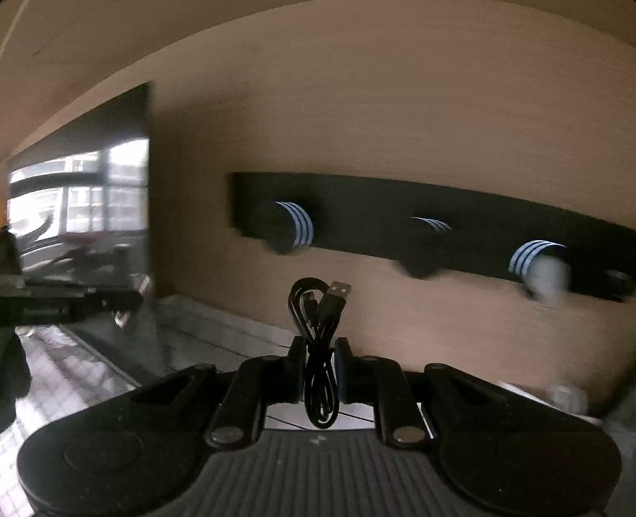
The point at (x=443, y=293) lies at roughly 12 inches from the camera.
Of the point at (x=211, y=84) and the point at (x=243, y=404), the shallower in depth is the point at (x=243, y=404).
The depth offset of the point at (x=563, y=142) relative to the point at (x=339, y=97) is -3 inches.
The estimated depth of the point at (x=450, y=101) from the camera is 9 inches.
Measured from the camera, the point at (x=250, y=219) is 14 inches away.
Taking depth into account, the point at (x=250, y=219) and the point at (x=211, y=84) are 7 inches apart.
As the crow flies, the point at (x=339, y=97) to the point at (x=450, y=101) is 4 inches.
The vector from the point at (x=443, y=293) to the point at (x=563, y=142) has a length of 8 inches.
